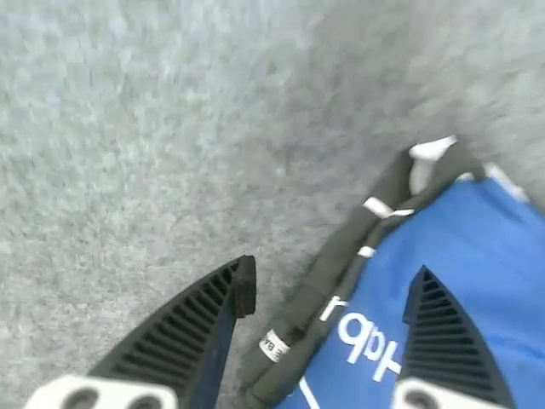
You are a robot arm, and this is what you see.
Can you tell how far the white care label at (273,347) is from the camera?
Roughly 175 mm.

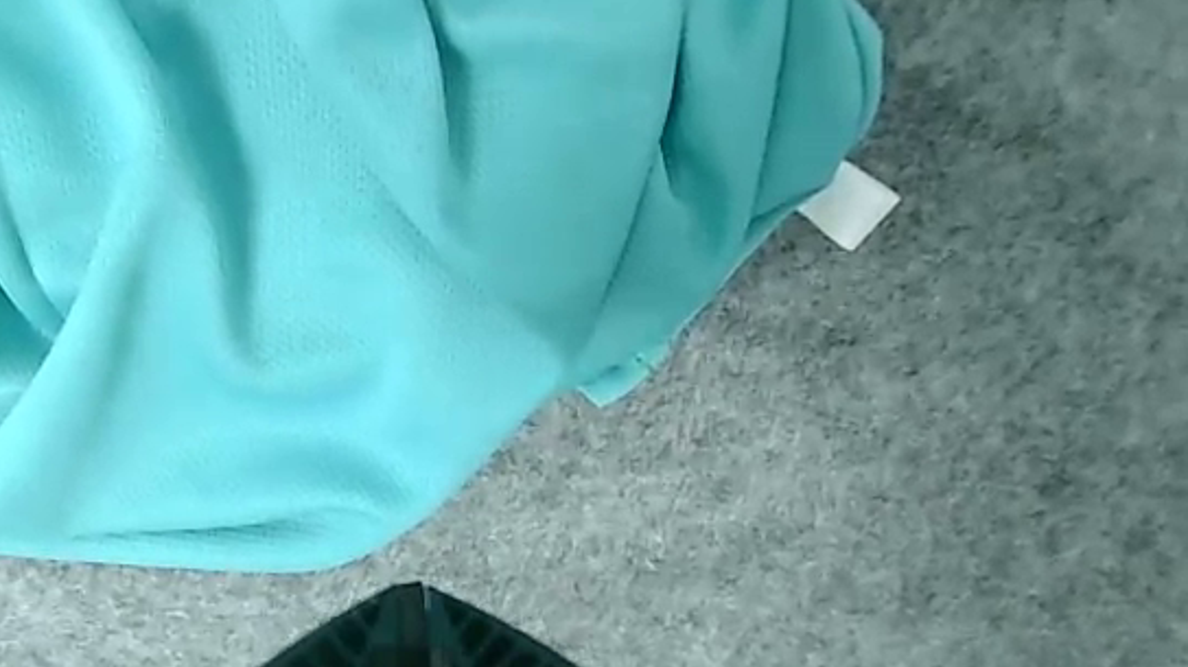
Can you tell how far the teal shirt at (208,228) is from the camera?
Roughly 159 mm.

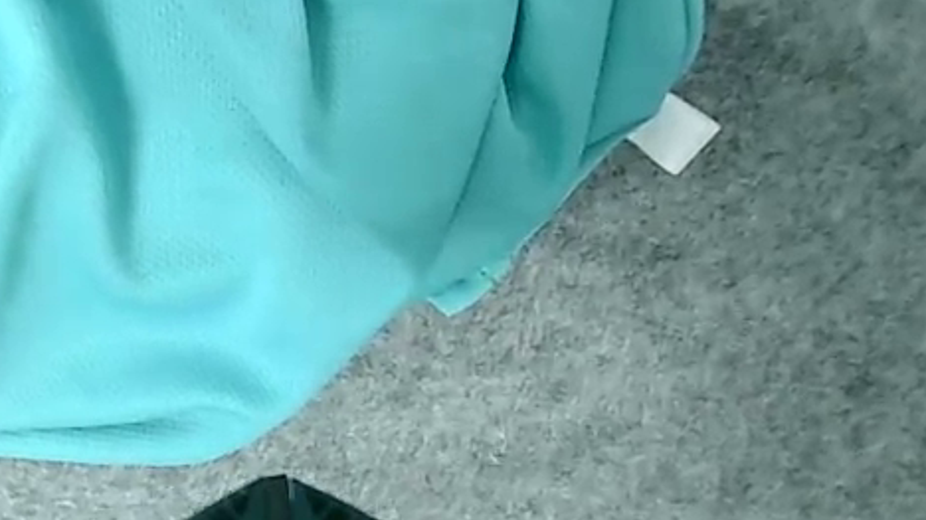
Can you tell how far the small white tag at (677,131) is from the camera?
Roughly 174 mm.

